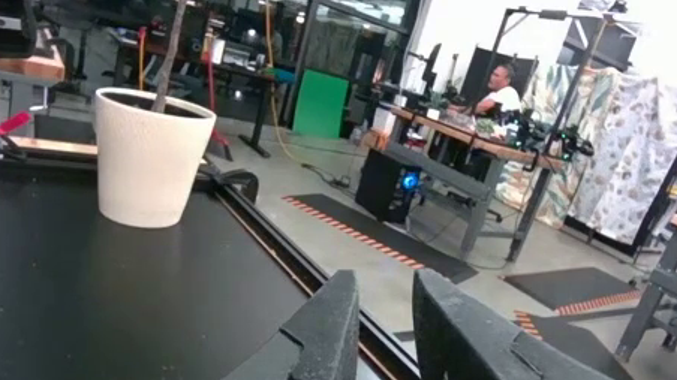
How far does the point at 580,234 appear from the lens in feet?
14.80

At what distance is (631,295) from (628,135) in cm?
148.4

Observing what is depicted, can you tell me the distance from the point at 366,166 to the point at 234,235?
10.199ft

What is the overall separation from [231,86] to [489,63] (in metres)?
2.16

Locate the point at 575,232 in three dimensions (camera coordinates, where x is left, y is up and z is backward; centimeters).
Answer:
(-223.8, -40.2, -452.2)

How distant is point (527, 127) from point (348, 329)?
3458mm

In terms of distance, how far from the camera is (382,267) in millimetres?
2701

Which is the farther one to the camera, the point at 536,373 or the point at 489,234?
the point at 489,234

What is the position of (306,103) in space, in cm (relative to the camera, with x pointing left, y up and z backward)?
(32.9, 88.5, -510.9)

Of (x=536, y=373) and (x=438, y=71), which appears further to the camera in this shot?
(x=438, y=71)

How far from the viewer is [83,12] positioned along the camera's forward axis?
371.7 centimetres

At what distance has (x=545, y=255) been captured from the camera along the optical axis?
12.426ft

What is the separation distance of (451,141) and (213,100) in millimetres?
1806

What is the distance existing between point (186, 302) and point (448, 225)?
3.27 meters

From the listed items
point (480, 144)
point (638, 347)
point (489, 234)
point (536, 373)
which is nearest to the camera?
point (536, 373)

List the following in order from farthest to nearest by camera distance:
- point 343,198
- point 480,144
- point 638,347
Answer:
point 343,198, point 480,144, point 638,347

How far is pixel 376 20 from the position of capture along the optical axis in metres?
5.18

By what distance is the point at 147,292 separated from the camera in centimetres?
44.2

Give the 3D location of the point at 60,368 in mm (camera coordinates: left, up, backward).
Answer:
(187, -120, -324)

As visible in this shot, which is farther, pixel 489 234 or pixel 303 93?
pixel 303 93

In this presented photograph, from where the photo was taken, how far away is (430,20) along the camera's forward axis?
17.057 feet

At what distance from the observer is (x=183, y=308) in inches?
17.07

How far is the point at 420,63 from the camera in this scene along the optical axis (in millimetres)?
4841
